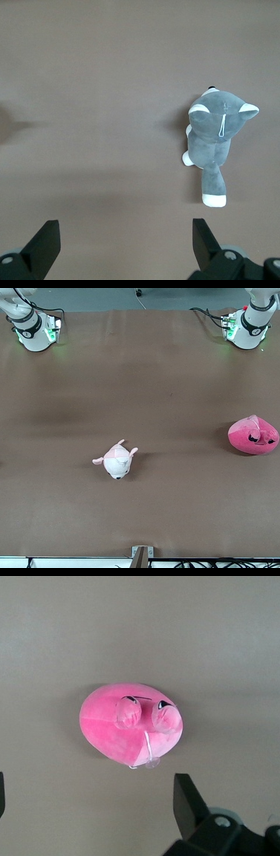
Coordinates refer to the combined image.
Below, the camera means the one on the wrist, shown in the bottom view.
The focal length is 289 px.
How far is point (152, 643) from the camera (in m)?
0.60
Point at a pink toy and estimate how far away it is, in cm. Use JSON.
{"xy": [131, 722], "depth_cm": 42.2}
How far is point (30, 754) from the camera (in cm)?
60.7
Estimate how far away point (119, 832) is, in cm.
62.2
